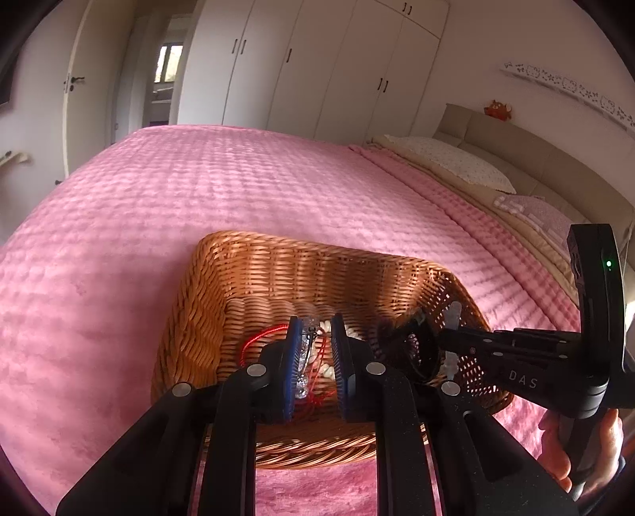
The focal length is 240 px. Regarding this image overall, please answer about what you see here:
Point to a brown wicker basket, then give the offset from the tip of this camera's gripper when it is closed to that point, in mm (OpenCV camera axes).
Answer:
(278, 270), offset (-38, -27, 107)

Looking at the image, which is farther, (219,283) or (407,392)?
(219,283)

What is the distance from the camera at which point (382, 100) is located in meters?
1.78

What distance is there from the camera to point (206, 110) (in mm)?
1409

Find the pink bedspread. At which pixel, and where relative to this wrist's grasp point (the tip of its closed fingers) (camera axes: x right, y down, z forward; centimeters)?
(237, 191), offset (-14.8, -16.8, 29.4)

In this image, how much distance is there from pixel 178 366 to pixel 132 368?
0.08 metres

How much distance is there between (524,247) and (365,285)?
0.75 meters

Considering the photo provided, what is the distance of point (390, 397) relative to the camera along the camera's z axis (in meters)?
0.06

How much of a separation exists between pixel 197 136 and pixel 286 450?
0.96 metres

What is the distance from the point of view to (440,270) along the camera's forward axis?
27.5 cm

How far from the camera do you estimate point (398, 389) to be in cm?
6.7

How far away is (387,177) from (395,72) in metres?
1.62

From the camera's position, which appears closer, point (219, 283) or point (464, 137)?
point (219, 283)

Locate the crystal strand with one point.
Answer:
(303,357)

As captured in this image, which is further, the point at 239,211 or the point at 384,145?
the point at 384,145

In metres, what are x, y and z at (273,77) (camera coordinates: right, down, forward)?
(-0.329, -1.374, 1.417)

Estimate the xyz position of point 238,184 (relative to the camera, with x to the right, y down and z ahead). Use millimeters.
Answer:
(-157, -154, 450)

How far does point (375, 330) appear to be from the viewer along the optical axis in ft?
0.72

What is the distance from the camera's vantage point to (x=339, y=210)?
477mm

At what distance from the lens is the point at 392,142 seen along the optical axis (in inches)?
49.71
